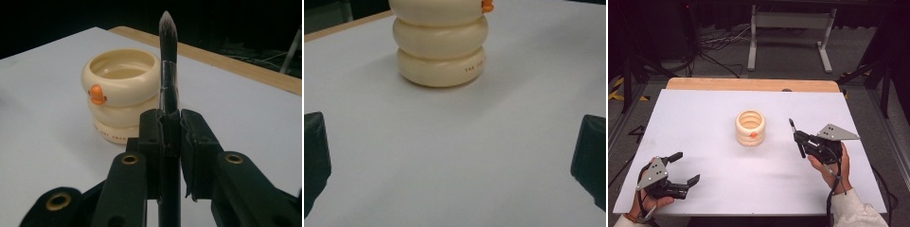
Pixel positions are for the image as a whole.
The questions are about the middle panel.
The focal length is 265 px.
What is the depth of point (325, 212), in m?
0.173
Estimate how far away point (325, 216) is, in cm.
17.0
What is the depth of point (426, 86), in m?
0.296
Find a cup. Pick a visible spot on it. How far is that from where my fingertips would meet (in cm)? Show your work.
Where the fingertips would meet: pixel (455, 140), depth ≈ 11.2 cm
Cup: pixel (439, 40), depth ≈ 25.6 cm
Ahead = object depth − fingertip depth = 25.6 − 11.2 = 14.4 cm
Right of the fingertips ≈ -0.2 cm
Down from the fingertips ≈ -9.4 cm
Straight-line distance = √(ahead² + right² + down²) = √(14.4² + (-0.2)² + (-9.4)²) = 17.2 cm
